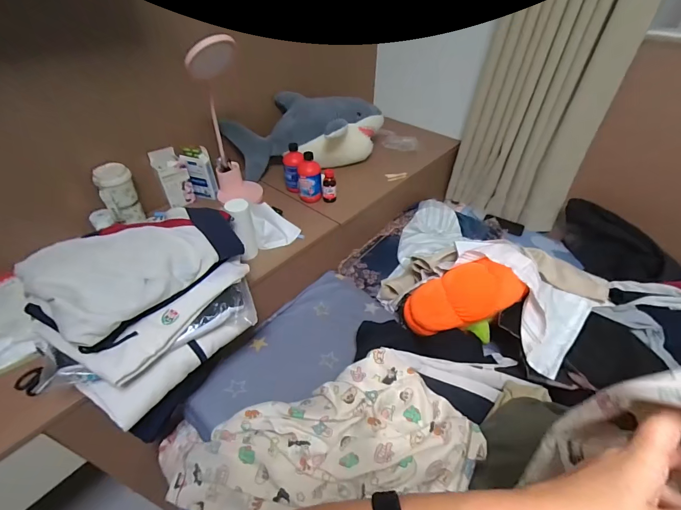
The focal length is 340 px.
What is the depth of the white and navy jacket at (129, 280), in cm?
67.5
